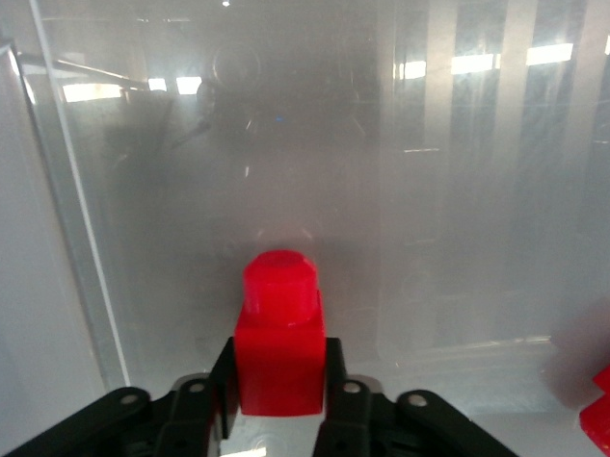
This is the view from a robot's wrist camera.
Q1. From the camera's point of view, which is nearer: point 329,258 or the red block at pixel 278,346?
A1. the red block at pixel 278,346

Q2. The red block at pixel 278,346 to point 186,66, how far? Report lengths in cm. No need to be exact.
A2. 10 cm

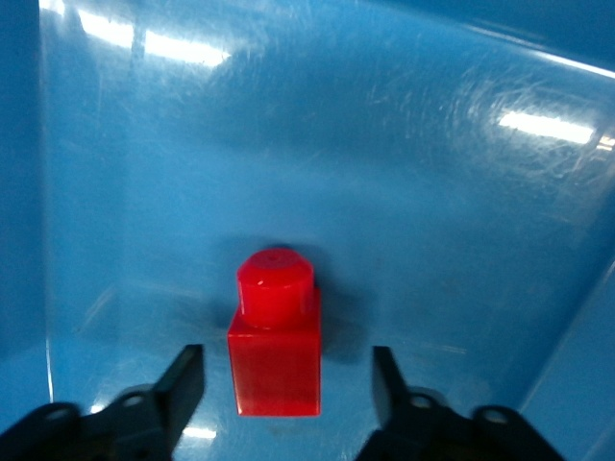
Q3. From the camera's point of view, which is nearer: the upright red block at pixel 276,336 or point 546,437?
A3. the upright red block at pixel 276,336

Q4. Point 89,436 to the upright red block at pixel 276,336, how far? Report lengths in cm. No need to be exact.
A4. 6 cm

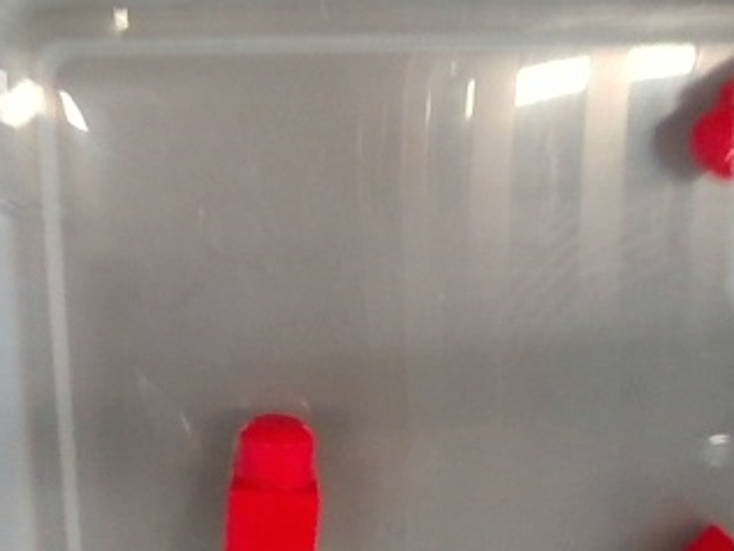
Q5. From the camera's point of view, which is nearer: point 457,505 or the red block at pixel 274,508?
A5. the red block at pixel 274,508

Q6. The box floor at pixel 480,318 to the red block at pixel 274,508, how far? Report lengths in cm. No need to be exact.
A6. 10 cm

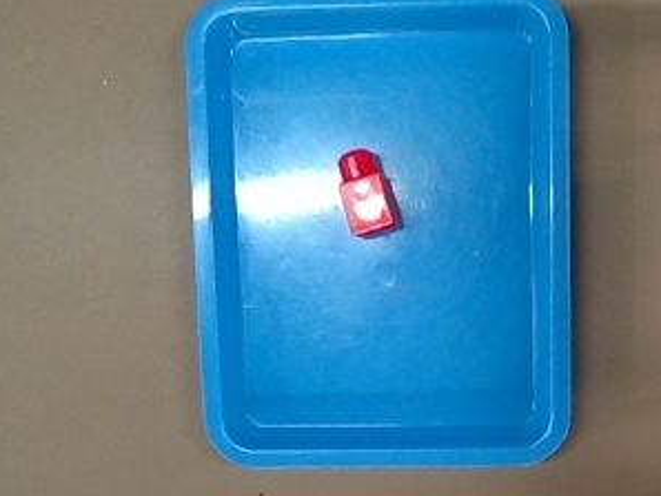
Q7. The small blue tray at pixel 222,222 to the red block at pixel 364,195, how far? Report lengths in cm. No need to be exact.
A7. 11 cm

